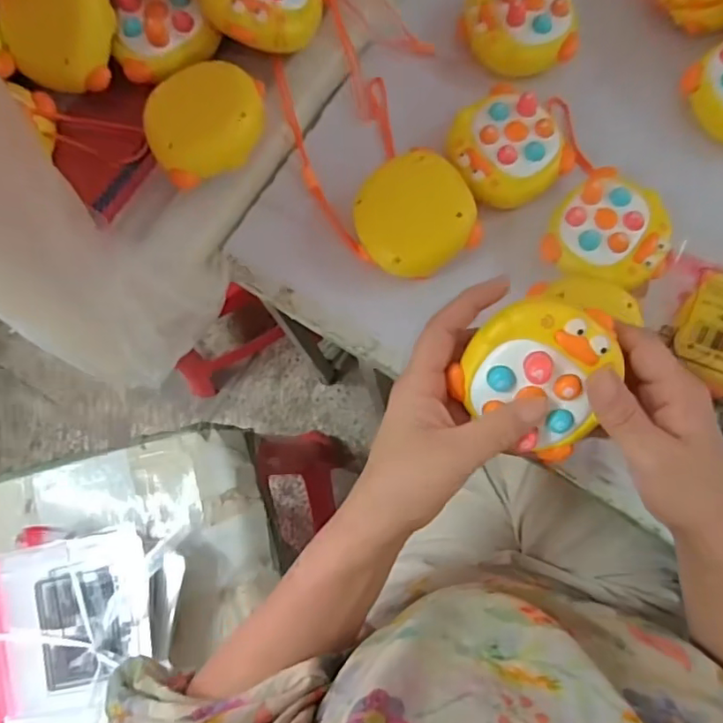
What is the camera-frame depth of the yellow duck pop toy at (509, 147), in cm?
42.3
